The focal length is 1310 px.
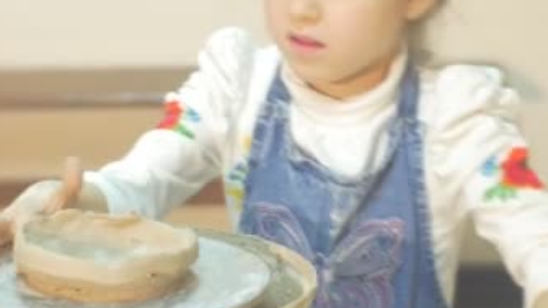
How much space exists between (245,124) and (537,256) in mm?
350

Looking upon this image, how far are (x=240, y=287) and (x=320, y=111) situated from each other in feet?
1.45

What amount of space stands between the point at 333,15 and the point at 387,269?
0.24 meters

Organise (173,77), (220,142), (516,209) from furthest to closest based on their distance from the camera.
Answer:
(173,77) → (220,142) → (516,209)

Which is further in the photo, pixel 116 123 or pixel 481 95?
pixel 116 123

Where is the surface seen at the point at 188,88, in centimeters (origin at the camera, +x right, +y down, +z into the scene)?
(-8, -6, 124)

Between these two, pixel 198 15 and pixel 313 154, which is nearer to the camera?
pixel 313 154

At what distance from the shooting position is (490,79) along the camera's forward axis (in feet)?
3.78

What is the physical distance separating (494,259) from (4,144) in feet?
3.41

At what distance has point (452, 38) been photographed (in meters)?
2.59

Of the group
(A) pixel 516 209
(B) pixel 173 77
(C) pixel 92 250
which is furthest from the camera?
(B) pixel 173 77

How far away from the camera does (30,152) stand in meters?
2.70

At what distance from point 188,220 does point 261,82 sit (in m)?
1.42

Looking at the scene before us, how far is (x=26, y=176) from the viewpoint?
2711mm

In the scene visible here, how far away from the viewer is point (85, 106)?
2419mm

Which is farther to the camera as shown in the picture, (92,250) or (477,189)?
(477,189)

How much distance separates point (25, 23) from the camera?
2.66 meters

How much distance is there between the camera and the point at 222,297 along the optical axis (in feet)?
2.46

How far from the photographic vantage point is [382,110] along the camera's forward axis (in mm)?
1170

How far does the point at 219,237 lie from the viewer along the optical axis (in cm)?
88

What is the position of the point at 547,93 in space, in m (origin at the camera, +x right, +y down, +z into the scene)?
(0.55, -0.12, 2.61)

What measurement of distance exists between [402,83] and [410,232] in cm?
14

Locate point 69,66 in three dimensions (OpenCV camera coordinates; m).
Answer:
(-0.42, -0.18, 2.68)
